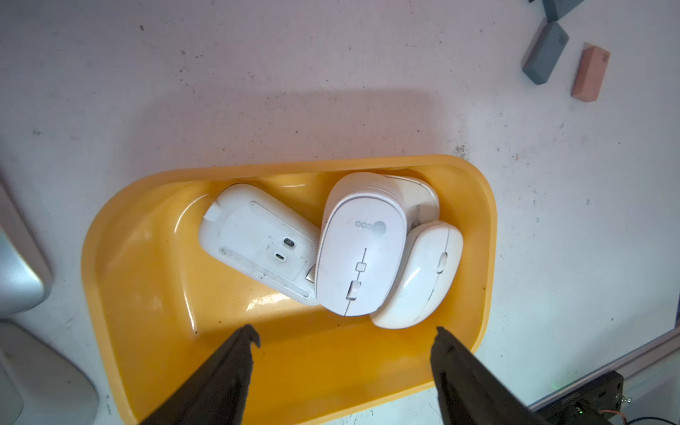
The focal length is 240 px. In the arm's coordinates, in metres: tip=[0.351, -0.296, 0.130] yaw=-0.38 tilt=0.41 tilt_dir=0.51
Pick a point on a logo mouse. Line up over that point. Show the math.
Logo mouse: pixel (358, 250)
Where the gripper would land: (312, 267)
Offset right in the picture ≈ 0.030 m
Offset up in the picture ≈ 0.013 m
Picture right, in the arm's axes = (cos(yaw), sin(yaw)) = (cos(-0.38), sin(-0.38)) = (0.929, -0.371)
Picture up, in the arm's axes = (-sin(yaw), cos(yaw)) = (0.371, 0.929)
Move = offset right × picture right + offset up × picture up = 0.030 × (0.929, -0.371) + 0.013 × (0.371, 0.929) = (0.033, 0.001) m
Goal = tip + move = (0.351, -0.296) + (0.033, 0.001) = (0.384, -0.295) m
Distance to move = √(0.033² + 0.001²) = 0.033 m
Lined up before moving (within 0.02 m)? 0.033 ≥ 0.02, so no
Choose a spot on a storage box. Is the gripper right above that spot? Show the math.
Storage box: pixel (140, 280)
Where the gripper would land: (312, 267)
Offset right in the picture ≈ -0.108 m
Offset up in the picture ≈ 0.001 m
Picture right, in the arm's axes = (cos(yaw), sin(yaw)) = (cos(-0.38), sin(-0.38)) = (0.929, -0.371)
Picture up, in the arm's axes = (-sin(yaw), cos(yaw)) = (0.371, 0.929)
Move = offset right × picture right + offset up × picture up = -0.108 × (0.929, -0.371) + 0.001 × (0.371, 0.929) = (-0.100, 0.041) m
Goal = tip + move = (0.351, -0.296) + (-0.100, 0.041) = (0.251, -0.255) m
Distance to move = √((-0.100)² + 0.041²) = 0.108 m
Lined up (within 0.02 m)? 0.108 ≥ 0.02, so no
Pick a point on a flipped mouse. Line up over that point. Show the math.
Flipped mouse: pixel (253, 239)
Where the gripper would land: (312, 267)
Offset right in the picture ≈ -0.040 m
Offset up in the picture ≈ 0.021 m
Picture right, in the arm's axes = (cos(yaw), sin(yaw)) = (cos(-0.38), sin(-0.38)) = (0.929, -0.371)
Picture up, in the arm's axes = (-sin(yaw), cos(yaw)) = (0.371, 0.929)
Move = offset right × picture right + offset up × picture up = -0.040 × (0.929, -0.371) + 0.021 × (0.371, 0.929) = (-0.029, 0.034) m
Goal = tip + move = (0.351, -0.296) + (-0.029, 0.034) = (0.322, -0.262) m
Distance to move = √((-0.029)² + 0.034²) = 0.045 m
Lined up before moving (within 0.02 m)? 0.045 ≥ 0.02, so no
